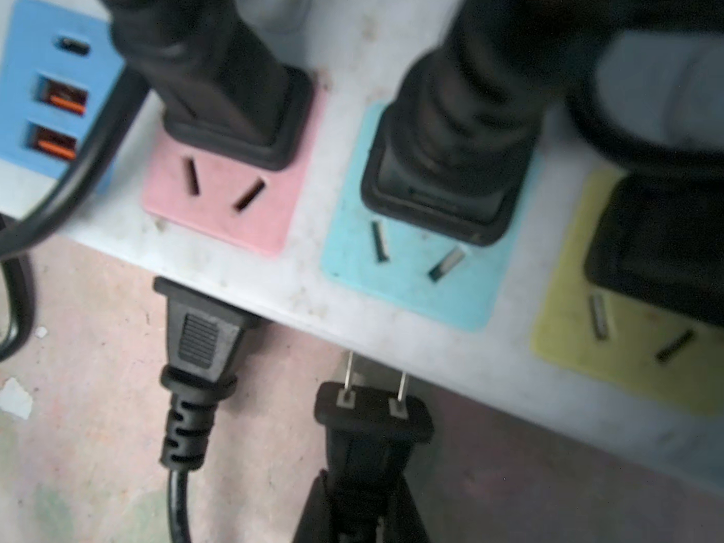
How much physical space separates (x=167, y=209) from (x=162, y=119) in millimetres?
16

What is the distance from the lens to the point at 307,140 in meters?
0.070

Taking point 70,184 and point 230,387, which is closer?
point 70,184

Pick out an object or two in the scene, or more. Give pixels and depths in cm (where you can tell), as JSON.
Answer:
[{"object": "white power strip", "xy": [332, 291], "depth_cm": 7.0}, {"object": "loose plug", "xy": [200, 339], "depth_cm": 8.5}, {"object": "black two-prong plug", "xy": [372, 420]}]

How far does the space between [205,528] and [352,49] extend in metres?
0.130

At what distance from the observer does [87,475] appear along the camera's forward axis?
0.358ft

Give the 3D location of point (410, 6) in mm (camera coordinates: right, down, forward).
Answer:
(9, -48, 71)

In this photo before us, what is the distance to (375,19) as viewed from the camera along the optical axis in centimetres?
7.0

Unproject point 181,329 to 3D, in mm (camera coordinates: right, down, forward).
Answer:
(-46, 14, 85)

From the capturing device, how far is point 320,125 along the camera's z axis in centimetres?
7.0

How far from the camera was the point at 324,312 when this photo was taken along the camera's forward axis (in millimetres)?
71

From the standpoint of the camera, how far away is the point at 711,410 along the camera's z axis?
6.5 centimetres

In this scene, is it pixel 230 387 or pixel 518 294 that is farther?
pixel 230 387

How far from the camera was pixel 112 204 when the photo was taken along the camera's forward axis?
74 millimetres

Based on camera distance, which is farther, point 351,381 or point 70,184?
point 351,381

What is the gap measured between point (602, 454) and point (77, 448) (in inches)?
6.32

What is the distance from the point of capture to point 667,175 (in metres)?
0.059

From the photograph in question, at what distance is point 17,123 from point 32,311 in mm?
67
